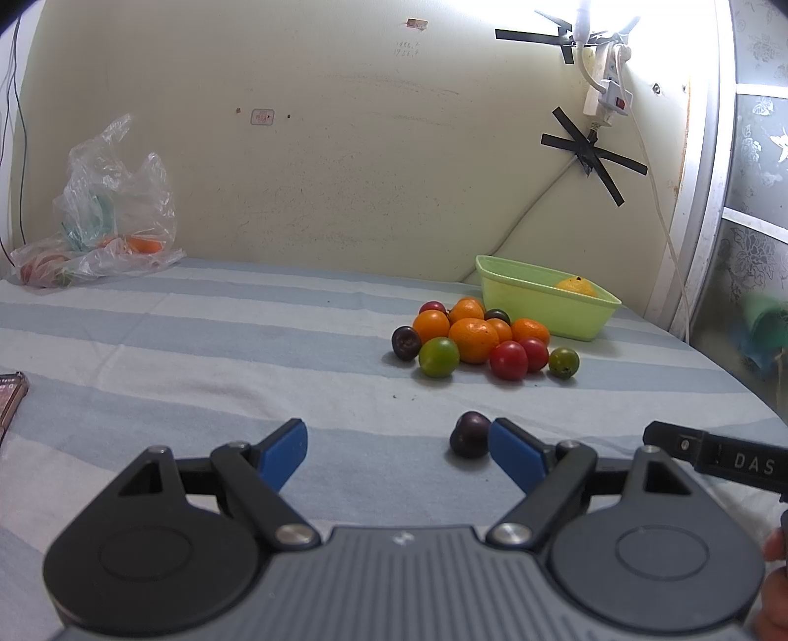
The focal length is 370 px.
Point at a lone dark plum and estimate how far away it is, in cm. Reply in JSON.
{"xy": [469, 434], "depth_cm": 18.6}
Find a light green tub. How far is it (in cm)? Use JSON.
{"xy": [542, 301], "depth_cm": 35.8}
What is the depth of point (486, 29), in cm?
38.3
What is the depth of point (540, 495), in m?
0.071
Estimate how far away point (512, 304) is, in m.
0.371
